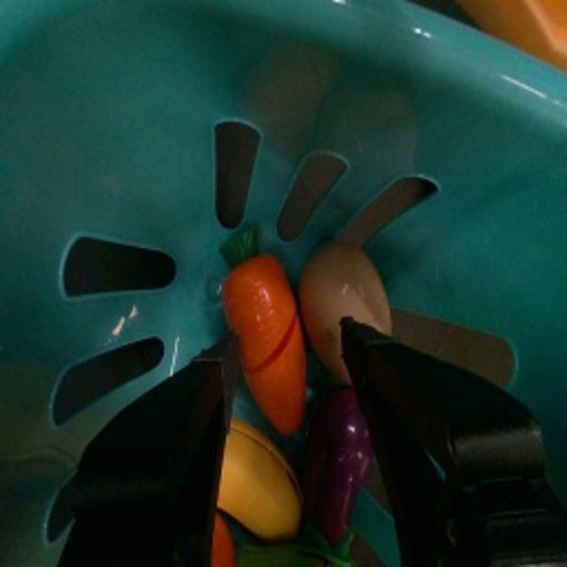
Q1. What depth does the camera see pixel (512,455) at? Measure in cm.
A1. 7.2 centimetres

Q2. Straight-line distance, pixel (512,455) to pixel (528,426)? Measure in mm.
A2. 6 millimetres

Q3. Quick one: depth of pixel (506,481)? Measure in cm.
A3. 7.2 centimetres

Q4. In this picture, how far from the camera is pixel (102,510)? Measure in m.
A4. 0.068 metres

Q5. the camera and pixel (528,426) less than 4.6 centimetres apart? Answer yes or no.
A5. no

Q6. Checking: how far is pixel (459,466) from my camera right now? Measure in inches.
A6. 2.8 inches

